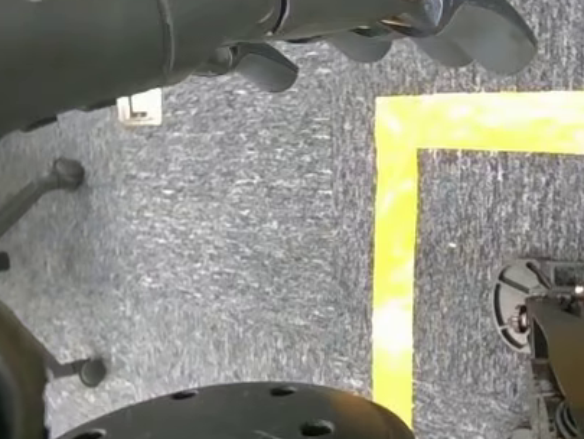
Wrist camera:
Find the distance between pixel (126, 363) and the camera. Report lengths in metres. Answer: Looks like 1.127 metres.
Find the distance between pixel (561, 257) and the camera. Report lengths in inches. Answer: The depth is 22.1 inches.
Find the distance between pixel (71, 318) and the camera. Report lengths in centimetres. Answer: 122.2 centimetres from the camera.
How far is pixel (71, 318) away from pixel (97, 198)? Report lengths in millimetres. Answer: That's roughly 259 millimetres.
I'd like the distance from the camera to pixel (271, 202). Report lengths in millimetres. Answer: About 833 millimetres from the camera.
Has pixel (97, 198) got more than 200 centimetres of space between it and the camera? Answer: No.
